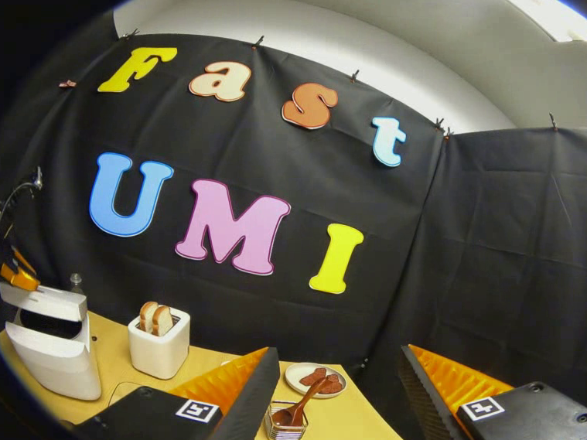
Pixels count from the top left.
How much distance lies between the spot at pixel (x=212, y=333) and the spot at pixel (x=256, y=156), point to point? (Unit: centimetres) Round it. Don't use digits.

Seventy-four centimetres.

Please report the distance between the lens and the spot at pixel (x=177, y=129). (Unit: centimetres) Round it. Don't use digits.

Seventy-eight centimetres.

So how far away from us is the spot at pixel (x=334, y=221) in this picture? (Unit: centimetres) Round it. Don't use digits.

Ninety-three centimetres.

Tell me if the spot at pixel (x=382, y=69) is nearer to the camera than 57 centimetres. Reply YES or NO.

NO.

